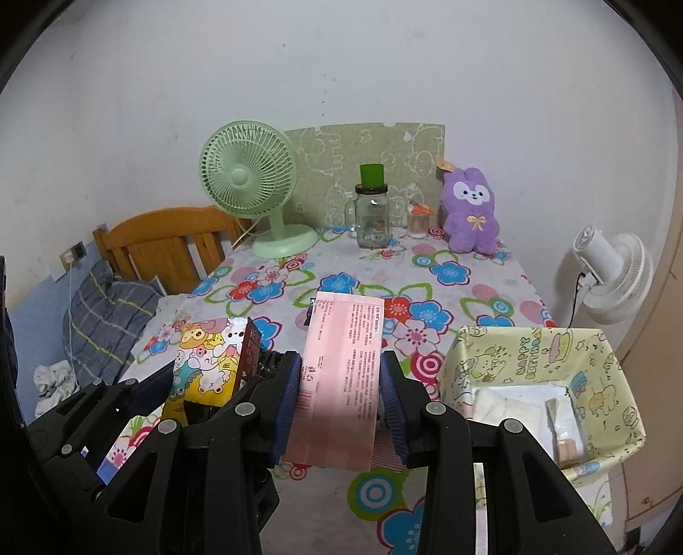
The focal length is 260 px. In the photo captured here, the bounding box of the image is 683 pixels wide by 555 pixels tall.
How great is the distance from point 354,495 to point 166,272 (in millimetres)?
1052

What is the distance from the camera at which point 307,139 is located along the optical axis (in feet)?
1.95

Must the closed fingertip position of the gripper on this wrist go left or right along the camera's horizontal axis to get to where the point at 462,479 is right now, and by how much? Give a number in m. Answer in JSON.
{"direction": "right", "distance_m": 0.029}

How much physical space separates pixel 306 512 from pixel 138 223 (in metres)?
1.09

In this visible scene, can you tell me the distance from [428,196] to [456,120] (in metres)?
0.22

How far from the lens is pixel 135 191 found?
73.8 cm

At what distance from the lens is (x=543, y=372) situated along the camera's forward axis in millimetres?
223

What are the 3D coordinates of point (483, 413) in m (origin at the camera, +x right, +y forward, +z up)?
(0.142, 0.211, -0.118)

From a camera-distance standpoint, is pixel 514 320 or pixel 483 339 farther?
pixel 514 320

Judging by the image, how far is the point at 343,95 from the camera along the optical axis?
51.2cm

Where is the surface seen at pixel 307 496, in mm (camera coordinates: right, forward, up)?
(-30, 194, -194)

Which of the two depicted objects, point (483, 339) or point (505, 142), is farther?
point (505, 142)

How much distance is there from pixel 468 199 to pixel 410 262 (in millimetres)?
208

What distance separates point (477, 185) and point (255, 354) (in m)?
0.60

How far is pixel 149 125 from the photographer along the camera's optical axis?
0.58 metres

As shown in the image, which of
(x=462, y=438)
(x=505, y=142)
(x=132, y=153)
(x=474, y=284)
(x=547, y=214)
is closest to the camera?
(x=462, y=438)

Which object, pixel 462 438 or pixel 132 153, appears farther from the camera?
pixel 132 153

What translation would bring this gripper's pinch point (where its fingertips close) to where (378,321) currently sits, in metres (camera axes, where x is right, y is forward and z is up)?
(0.019, 0.006, 0.022)

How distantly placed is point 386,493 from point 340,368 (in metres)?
0.18

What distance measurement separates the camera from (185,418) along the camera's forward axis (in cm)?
10.7

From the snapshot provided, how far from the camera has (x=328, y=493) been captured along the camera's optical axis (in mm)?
196

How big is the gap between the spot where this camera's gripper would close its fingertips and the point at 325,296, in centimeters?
4.0

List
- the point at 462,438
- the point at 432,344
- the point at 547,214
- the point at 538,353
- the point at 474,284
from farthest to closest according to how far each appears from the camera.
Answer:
the point at 547,214 → the point at 474,284 → the point at 432,344 → the point at 538,353 → the point at 462,438

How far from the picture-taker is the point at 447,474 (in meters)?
0.05

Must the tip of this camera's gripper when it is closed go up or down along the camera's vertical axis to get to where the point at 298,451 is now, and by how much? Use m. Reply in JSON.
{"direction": "down", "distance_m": 0.033}

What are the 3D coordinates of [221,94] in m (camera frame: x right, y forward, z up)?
(-0.333, 0.527, 0.560)

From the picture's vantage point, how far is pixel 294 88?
512 mm
